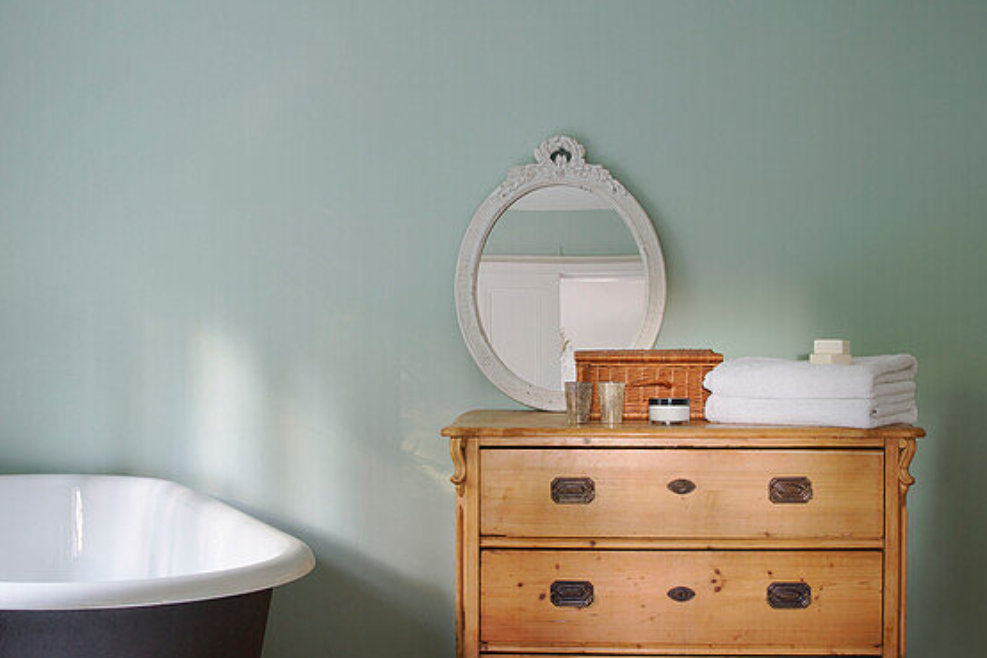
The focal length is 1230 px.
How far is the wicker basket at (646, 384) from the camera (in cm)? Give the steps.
Edge pixels: (574, 357), (724, 358)
Actual size: about 38.5 cm
Size in pixels = sqrt((724 - 574)^2 + (358 - 357)^2) = 150 px
Depth = focal length * actual size / size in pixels = 1230 * 38.5 / 150 = 315.7 cm
